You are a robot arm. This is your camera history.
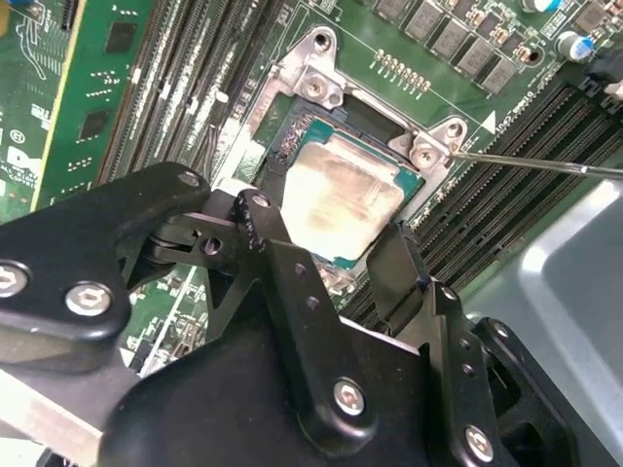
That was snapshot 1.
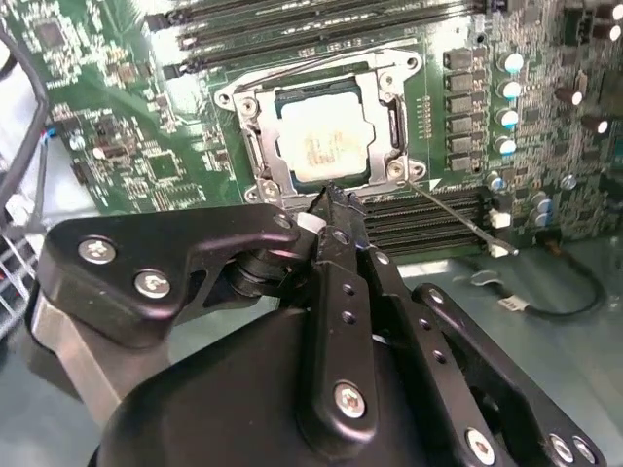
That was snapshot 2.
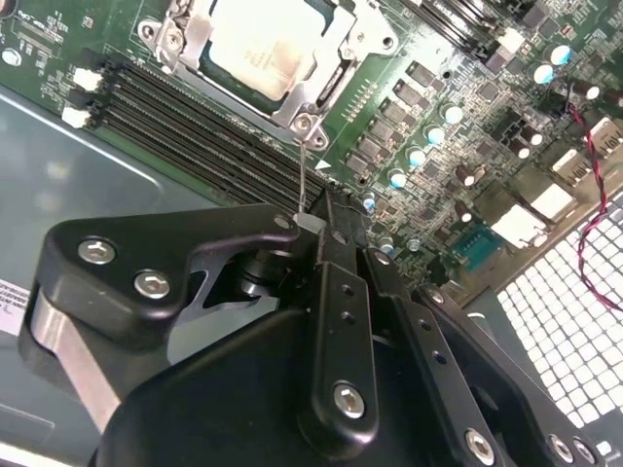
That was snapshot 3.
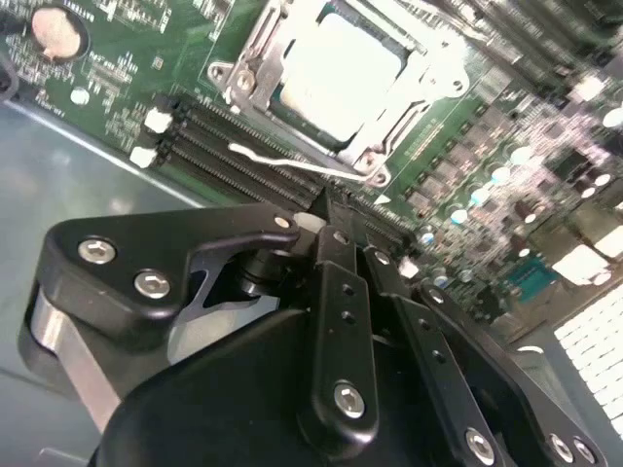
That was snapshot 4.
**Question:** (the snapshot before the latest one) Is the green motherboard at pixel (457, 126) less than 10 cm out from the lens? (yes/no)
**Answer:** no

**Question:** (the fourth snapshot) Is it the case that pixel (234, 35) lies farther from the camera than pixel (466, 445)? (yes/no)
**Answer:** yes

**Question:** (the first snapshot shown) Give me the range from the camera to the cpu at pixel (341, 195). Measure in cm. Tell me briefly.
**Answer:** 14.7 cm, roughly.

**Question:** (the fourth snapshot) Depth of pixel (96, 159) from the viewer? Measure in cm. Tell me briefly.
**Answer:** Looks like 18.9 cm.

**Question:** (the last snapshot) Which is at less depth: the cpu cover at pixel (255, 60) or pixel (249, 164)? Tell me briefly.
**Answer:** The cpu cover at pixel (255, 60) sits closer.

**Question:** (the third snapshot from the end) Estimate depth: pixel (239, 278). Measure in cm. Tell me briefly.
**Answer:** 10.7 cm, roughly.

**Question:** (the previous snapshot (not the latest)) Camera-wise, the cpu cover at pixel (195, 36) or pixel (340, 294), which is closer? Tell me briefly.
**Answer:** Pixel (340, 294) is nearer.

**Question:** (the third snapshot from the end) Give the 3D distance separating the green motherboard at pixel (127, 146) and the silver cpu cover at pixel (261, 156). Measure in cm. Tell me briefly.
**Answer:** That's roughly 7.1 cm.

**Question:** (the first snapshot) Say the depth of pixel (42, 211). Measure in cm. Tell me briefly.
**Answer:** Around 7.1 cm.

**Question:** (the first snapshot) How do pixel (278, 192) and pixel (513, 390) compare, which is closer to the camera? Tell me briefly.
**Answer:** Pixel (513, 390).

